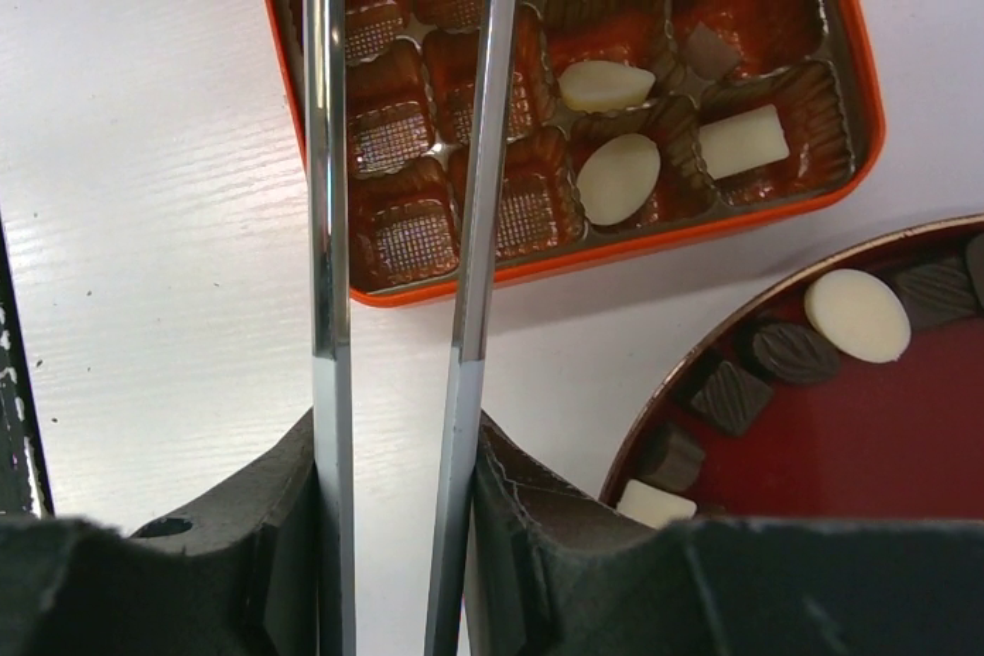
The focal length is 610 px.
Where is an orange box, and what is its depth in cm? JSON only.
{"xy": [795, 41], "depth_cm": 20.0}
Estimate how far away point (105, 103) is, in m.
0.283
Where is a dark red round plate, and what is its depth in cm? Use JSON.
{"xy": [874, 444], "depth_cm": 23.8}
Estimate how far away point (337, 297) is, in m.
0.096
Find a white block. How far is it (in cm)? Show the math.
Pixel: (744, 144)
Edges: (703, 156), (782, 129)
Apparent span = sqrt((782 - 703)^2 + (156 - 129)^2) = 83 px
True span: about 2.8 cm
Distance from the camera = focal length * true span / apparent span = 610 * 2.8 / 83 = 20.6 cm
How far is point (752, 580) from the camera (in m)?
0.033
